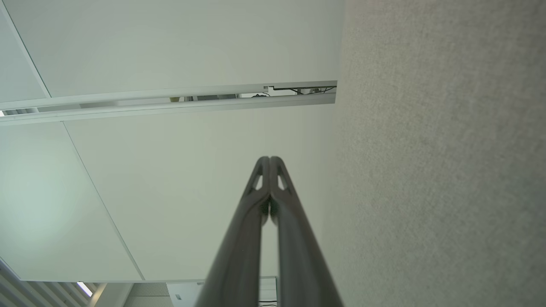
Query: Find the depth of the surface at (491, 258). Measure in inches. Number only.
Result: 4.5
Query: So how far is the surface at (362, 35) from the surface at (103, 176) in inches? Number only.
Result: 41.3
Query: camera distance: the surface at (213, 209) less than the surface at (135, 267)?
Result: yes
Query: Compute the depth of the surface at (80, 270) in camera coordinates. Measure in inches. Number only.
Result: 43.9
Query: whats closer to the camera the surface at (362, 35) or the surface at (381, 163)
Result: surface at (381, 163)
Query: Camera-to-surface at (103, 176) range in inches? Number only.
Result: 33.8
